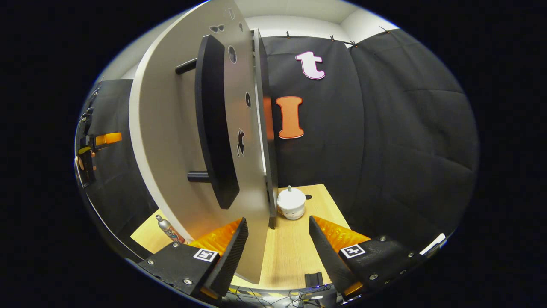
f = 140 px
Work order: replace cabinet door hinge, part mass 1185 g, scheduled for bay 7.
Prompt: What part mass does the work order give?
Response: The work order gives a part mass of 1185 g.

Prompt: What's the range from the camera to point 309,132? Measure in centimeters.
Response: 79.6

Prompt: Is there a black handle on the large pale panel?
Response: Yes, a long black handle is attached to the panel.

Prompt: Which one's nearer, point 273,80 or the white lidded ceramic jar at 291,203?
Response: white lidded ceramic jar at 291,203

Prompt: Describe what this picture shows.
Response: A fisheye view shows a two-fingered gripper in front of a pale door-like panel with a black handle, with a small white lidded pot on a light wooden table and letter-shaped decorations on a dark backdrop.

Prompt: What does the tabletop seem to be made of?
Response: It seems to be made of light-coloured wood or a wood-look laminate.

